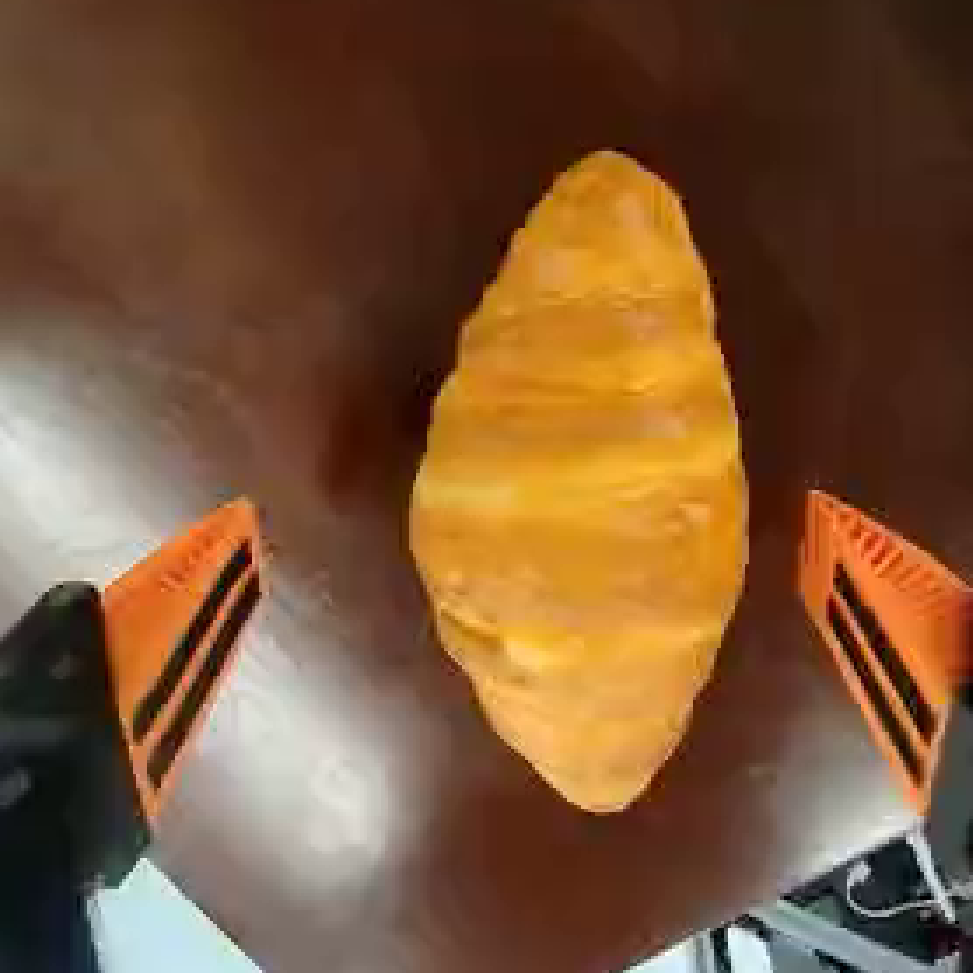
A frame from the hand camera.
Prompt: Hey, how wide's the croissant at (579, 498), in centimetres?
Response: about 6.2 cm

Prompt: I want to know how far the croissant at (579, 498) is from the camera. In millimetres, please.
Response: about 149 mm

